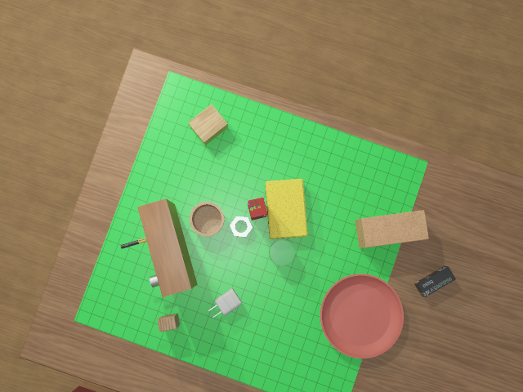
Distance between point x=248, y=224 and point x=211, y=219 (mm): 65
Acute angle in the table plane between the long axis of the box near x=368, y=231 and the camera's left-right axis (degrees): 8
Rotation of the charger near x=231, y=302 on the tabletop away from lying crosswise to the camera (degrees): 34
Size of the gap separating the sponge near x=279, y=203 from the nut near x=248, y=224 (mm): 27
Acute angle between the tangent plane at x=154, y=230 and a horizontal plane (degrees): 0
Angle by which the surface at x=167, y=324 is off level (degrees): 0
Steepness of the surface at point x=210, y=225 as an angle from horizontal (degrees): 0
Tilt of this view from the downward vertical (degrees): 5
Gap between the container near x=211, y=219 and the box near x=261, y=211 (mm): 42
